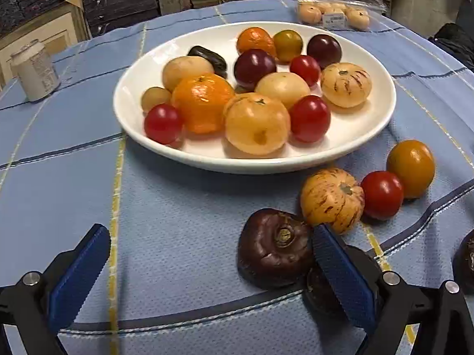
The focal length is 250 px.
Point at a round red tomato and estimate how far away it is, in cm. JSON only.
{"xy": [164, 122], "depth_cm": 16.2}
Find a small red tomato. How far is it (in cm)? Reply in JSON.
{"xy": [382, 186], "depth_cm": 12.0}
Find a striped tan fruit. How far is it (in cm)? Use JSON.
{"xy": [332, 196], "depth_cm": 11.6}
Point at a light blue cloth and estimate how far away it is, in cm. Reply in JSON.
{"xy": [202, 338], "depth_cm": 10.2}
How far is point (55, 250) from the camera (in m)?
0.145
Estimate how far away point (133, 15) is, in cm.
111.8
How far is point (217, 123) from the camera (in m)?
0.175
